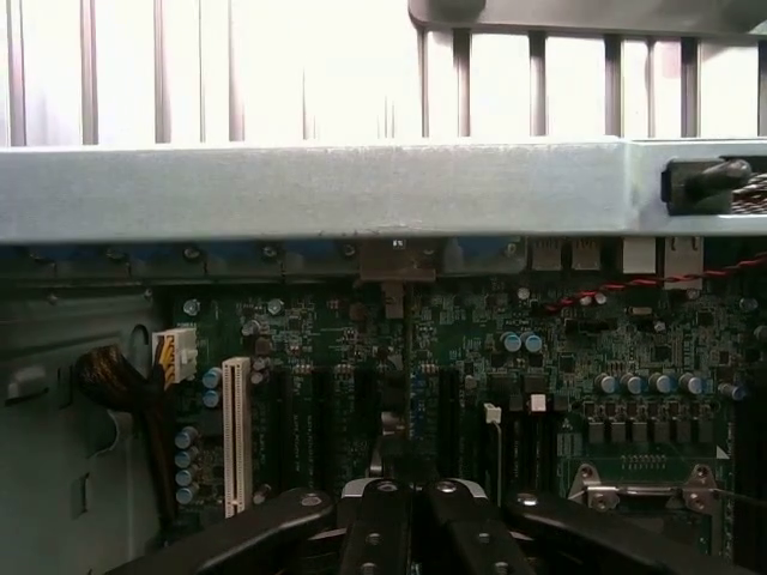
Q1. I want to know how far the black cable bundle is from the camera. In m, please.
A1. 0.167 m.

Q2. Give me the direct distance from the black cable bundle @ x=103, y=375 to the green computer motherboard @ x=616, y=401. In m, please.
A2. 0.224 m.

